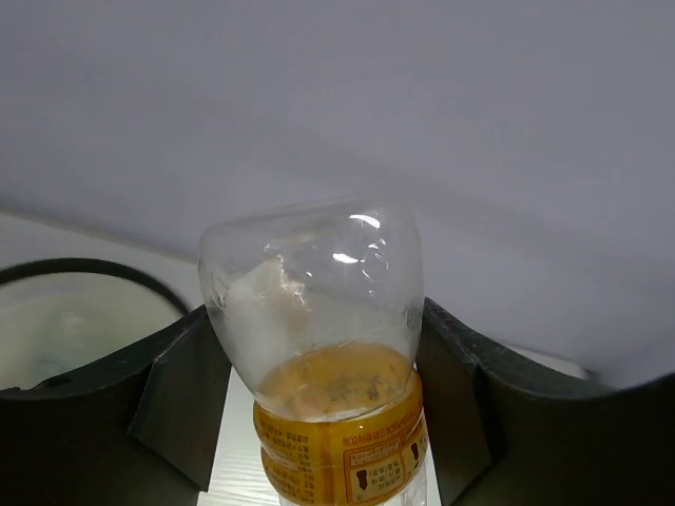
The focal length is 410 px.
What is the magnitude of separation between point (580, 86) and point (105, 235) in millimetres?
662

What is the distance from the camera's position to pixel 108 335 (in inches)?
13.81

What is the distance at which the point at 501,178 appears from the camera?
529mm

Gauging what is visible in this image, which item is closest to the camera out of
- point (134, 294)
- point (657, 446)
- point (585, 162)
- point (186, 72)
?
point (657, 446)

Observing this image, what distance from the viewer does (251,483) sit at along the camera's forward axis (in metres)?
0.501

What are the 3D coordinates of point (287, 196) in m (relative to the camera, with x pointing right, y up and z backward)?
(-0.073, 0.086, -0.567)

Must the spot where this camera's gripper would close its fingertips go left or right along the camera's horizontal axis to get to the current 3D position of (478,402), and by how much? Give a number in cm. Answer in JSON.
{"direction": "right", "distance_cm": 3.3}

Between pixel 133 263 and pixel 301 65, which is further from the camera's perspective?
pixel 133 263

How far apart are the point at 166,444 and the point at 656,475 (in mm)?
84

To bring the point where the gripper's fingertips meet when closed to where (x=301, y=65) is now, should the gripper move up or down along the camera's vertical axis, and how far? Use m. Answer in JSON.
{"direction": "up", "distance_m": 0.217}

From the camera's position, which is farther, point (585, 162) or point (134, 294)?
point (585, 162)

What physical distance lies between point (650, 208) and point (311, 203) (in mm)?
463

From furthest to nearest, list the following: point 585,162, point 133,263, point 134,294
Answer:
point 133,263 > point 585,162 > point 134,294

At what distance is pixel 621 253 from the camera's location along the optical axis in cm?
62.9

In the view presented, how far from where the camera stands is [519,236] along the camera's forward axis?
0.609 metres

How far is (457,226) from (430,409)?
0.506 metres

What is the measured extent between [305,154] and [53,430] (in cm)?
48.3

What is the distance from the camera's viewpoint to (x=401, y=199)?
56.2 cm

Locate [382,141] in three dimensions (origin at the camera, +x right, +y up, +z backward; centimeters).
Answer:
(5.0, 14.0, -49.4)

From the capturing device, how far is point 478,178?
20.87 inches

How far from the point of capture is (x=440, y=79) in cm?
43.3

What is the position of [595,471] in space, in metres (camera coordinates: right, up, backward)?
(0.031, -0.026, -0.049)

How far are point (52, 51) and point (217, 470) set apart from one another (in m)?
0.500

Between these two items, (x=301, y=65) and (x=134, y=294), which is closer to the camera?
(x=134, y=294)

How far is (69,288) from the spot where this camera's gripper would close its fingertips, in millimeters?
286

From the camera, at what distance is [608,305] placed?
0.738m

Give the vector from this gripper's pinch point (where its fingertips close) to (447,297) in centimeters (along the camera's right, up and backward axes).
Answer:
(19.7, -5.3, -58.5)
